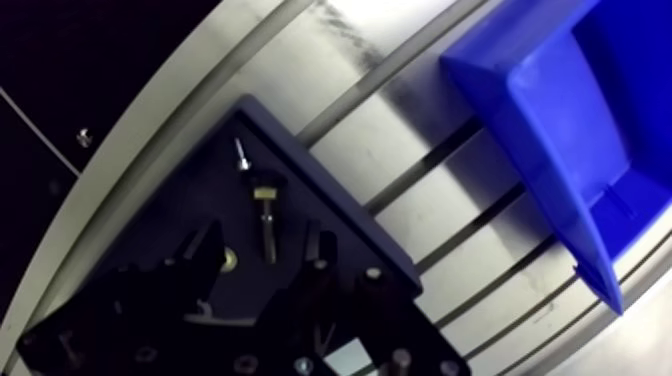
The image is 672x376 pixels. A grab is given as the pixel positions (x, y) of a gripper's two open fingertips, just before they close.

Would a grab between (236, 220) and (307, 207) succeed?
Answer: Yes

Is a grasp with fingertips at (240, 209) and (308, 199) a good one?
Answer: Yes

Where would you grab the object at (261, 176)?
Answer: [[235, 211], [313, 195]]

